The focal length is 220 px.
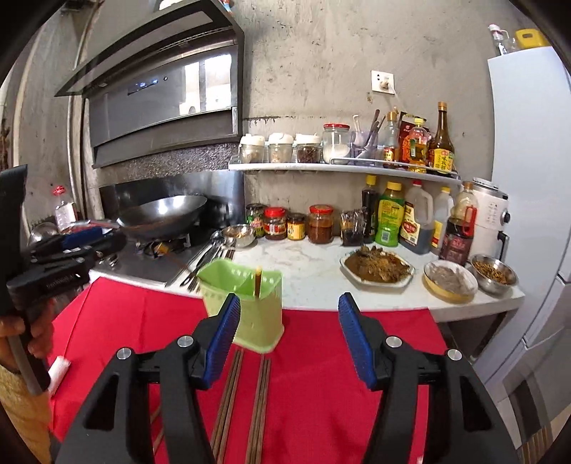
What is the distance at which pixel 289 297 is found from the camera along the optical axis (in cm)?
52.6

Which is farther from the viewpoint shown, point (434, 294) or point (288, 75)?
point (288, 75)

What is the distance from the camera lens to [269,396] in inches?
11.25

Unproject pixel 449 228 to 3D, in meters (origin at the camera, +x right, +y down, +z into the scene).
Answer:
(0.538, -0.052, 0.590)

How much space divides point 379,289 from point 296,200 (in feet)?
1.500

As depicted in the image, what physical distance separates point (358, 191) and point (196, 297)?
2.134 ft

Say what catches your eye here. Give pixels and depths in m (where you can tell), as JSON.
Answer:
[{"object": "wok", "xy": [163, 215]}, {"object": "brown chopstick", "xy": [257, 281]}, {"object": "light green perforated utensil basket", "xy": [243, 306]}, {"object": "red cloth", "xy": [321, 357], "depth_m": 0.358}]

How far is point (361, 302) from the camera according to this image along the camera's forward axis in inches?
19.58

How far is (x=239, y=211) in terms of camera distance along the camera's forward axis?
0.868 m

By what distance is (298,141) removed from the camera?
648 mm

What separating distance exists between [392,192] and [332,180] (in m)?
0.225

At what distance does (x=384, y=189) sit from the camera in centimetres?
73.5

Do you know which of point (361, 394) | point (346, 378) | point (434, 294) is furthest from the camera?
point (434, 294)

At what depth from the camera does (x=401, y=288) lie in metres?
0.539

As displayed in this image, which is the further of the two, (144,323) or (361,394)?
(144,323)

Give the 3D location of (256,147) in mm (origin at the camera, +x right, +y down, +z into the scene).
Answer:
(-103, -315, 666)

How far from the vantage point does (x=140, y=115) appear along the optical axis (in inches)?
26.31

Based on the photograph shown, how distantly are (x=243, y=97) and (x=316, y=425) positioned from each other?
94.1 centimetres
